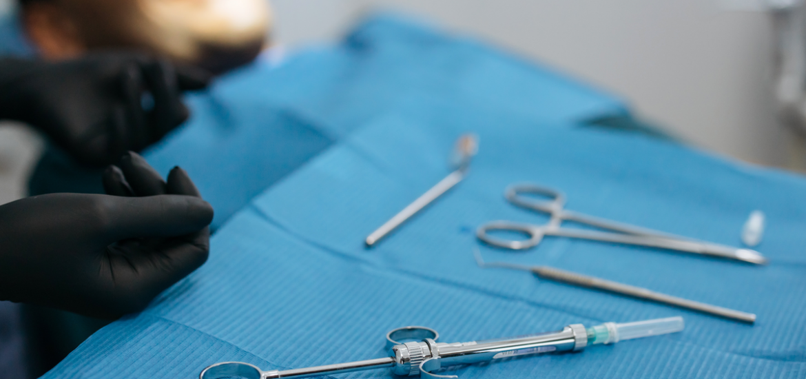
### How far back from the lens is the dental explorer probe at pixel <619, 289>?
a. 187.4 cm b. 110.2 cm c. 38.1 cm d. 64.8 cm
c

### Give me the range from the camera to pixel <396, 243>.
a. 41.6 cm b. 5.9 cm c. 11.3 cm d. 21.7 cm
a

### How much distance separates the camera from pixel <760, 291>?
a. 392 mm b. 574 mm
a

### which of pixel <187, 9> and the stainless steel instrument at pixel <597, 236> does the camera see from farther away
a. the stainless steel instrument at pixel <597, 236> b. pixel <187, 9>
b

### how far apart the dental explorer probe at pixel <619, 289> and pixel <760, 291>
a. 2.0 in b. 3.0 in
b

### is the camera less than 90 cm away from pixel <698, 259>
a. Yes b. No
a

